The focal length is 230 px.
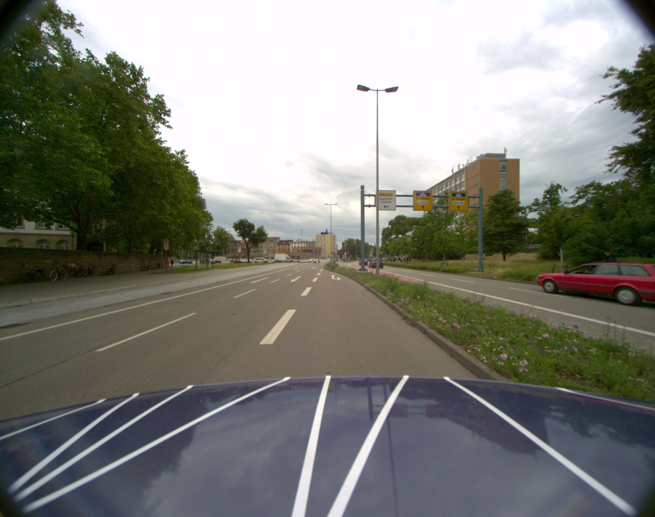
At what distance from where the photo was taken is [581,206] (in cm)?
2590

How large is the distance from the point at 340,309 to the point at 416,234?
157 ft

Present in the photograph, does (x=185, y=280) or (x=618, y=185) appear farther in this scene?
(x=618, y=185)

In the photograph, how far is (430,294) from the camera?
8765 millimetres

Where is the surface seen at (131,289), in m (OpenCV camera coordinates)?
(-11.94, 1.69, 13.88)

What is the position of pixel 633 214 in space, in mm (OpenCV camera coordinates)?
(26334, -4062, 19909)

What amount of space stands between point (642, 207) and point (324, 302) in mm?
33449

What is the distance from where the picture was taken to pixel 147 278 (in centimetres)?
1901

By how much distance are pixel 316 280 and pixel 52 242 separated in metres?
51.5

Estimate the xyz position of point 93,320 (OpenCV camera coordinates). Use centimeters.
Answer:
(-749, 189, 733)

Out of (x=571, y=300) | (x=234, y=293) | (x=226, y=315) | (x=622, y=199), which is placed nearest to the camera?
(x=226, y=315)

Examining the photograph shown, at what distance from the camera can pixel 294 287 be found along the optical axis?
14.1 meters

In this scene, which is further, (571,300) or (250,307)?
(571,300)

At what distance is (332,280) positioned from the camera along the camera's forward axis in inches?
675

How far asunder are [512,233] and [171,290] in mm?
39967

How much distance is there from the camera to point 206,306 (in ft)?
29.8

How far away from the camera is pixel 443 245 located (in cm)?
2657

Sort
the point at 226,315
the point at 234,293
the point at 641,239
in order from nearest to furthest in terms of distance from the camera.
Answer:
the point at 226,315 < the point at 234,293 < the point at 641,239

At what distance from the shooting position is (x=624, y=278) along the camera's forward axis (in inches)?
308

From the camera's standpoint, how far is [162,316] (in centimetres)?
752

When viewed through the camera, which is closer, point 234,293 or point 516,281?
point 234,293

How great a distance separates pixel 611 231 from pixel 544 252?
771 inches

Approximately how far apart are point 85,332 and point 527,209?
148 feet
